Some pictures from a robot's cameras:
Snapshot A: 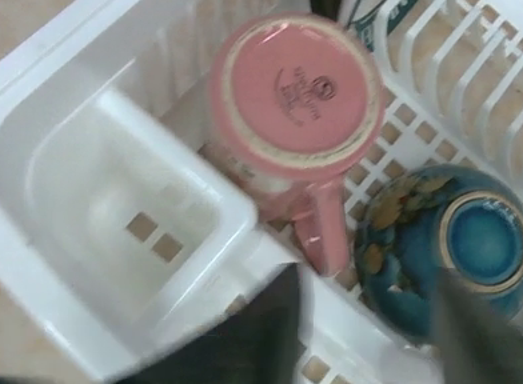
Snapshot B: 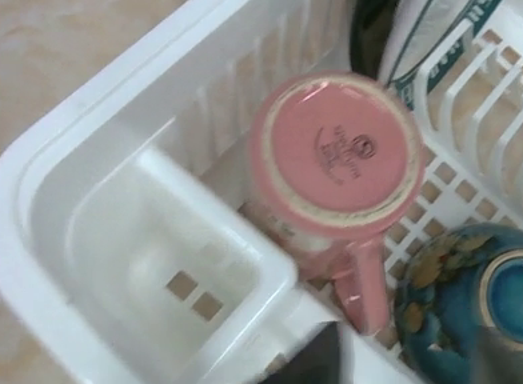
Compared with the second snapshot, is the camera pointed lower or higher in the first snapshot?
lower
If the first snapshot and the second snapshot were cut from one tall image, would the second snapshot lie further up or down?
up
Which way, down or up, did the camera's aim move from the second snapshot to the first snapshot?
down
